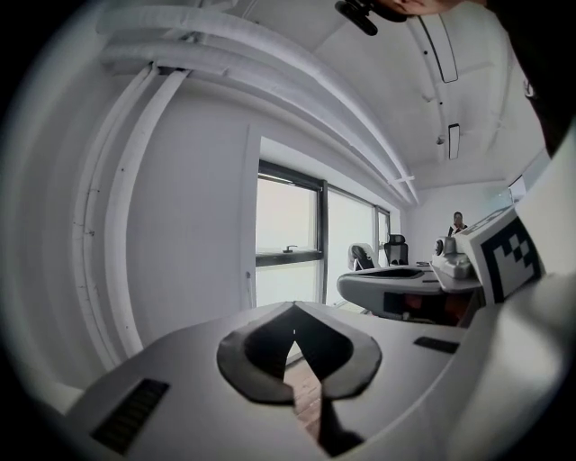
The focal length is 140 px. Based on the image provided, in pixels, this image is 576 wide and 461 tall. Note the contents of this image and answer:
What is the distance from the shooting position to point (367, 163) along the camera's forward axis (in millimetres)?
1483

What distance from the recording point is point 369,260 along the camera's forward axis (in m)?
1.245

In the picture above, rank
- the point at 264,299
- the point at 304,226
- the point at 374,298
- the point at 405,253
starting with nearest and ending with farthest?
the point at 374,298, the point at 264,299, the point at 304,226, the point at 405,253

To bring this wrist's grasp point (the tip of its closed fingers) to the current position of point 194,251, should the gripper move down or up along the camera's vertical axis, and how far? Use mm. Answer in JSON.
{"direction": "down", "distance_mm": 49}

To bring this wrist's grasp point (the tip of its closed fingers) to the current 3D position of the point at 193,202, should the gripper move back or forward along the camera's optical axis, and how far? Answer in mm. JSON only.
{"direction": "forward", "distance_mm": 507}

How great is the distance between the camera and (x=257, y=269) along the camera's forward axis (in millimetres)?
1152

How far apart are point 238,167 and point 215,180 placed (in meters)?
0.163

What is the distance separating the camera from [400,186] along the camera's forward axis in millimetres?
1916

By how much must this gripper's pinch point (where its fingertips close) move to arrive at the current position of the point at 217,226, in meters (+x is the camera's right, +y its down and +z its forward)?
(-0.399, -0.083, 0.575)

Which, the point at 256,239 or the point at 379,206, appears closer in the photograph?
the point at 256,239

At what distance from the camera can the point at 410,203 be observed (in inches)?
107.98

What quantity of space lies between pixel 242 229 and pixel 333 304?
1.708 metres

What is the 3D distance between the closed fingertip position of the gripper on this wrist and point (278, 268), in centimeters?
120.7

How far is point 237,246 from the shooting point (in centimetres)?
74.3

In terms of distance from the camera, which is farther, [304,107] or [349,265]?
[349,265]

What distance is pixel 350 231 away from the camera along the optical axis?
201.9cm

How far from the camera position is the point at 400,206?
2.801 metres

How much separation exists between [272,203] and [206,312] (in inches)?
39.92

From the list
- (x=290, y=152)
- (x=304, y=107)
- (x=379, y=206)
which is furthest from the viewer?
(x=379, y=206)

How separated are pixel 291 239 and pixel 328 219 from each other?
0.513 meters

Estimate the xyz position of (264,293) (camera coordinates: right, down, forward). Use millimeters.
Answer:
(-236, 572, 1178)

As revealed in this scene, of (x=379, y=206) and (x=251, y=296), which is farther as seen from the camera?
(x=379, y=206)

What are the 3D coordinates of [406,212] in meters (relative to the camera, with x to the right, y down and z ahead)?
(3.289, -0.561, 3.140)

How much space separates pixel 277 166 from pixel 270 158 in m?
0.118

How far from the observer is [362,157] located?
4.494 ft

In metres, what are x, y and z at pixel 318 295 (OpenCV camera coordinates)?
(0.335, 0.758, 1.508)

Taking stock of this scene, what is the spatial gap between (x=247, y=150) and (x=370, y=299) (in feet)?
3.130
